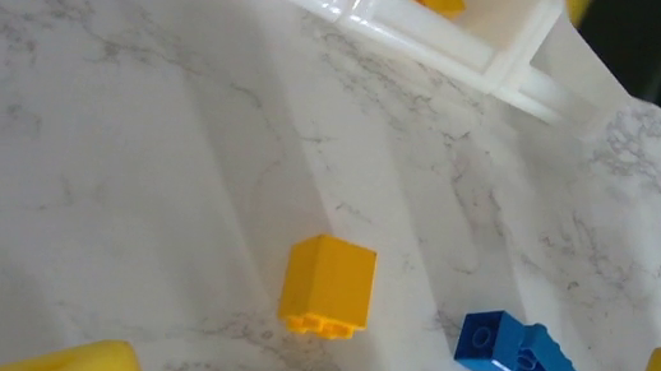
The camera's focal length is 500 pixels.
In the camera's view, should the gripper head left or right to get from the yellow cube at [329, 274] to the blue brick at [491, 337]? Right.
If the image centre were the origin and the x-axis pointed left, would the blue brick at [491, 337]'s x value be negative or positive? Negative.
